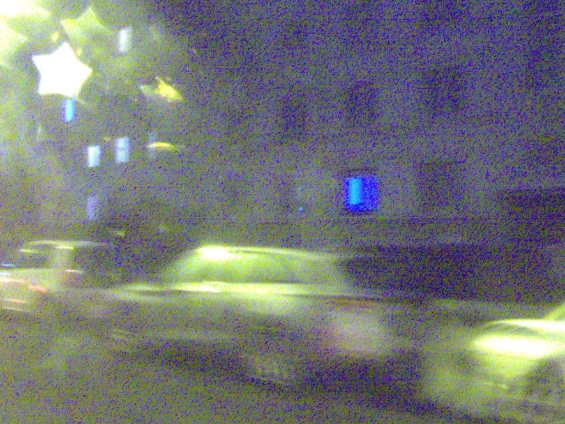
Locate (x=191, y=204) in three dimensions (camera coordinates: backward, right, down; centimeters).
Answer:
(-3119, -427, -32)

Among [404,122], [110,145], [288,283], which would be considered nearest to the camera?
[288,283]

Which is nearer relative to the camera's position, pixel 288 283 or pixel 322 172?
pixel 288 283

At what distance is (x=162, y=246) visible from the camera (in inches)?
936

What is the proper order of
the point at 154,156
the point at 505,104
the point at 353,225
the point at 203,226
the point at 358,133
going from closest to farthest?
1. the point at 505,104
2. the point at 353,225
3. the point at 358,133
4. the point at 203,226
5. the point at 154,156

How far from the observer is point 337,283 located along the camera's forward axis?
19.7ft

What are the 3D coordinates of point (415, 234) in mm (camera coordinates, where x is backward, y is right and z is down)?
(-21067, 4466, 735)

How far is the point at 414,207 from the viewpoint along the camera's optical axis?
69.5 feet

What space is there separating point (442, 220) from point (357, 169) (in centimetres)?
400

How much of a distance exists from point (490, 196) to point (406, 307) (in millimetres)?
14055

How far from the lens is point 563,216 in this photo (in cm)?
1793

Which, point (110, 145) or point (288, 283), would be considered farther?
point (110, 145)

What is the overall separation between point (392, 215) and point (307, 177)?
4.52 m

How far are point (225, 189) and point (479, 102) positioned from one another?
42.5ft

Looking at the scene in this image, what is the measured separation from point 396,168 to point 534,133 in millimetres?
4928

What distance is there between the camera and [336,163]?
78.6ft

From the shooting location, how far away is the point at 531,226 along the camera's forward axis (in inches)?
735

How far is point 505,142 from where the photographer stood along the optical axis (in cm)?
1895

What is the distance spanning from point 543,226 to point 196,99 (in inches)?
740

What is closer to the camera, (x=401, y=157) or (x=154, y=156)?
(x=401, y=157)

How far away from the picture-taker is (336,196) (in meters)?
23.9

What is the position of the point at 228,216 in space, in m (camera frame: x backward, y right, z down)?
(-28.99, -2.37, 0.20)

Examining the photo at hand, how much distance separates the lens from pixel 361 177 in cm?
2304
